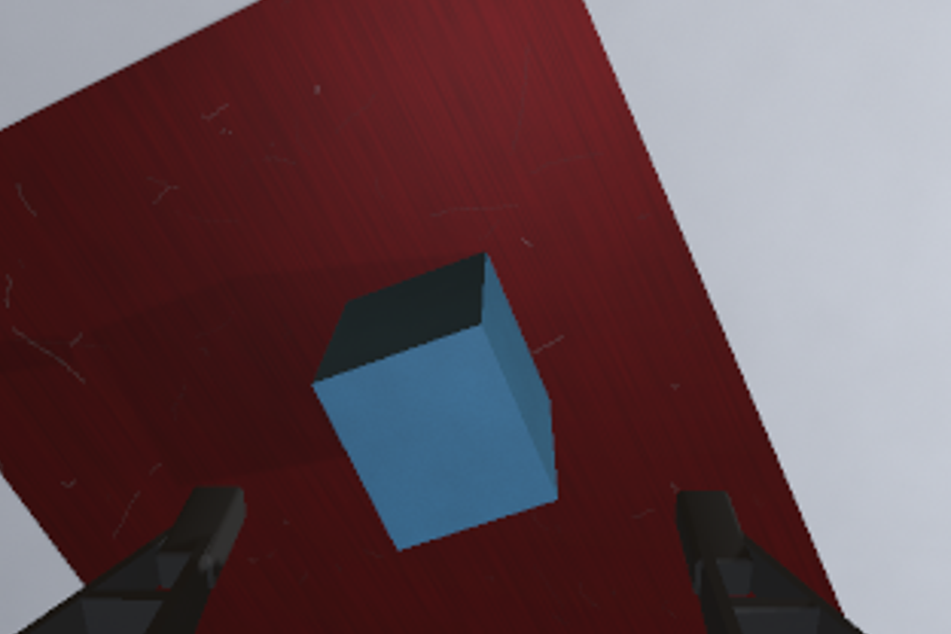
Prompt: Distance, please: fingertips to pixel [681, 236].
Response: Roughly 12.2 cm.

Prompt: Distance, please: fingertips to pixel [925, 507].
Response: Roughly 19.5 cm.

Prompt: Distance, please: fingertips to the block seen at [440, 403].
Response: Roughly 5.8 cm.

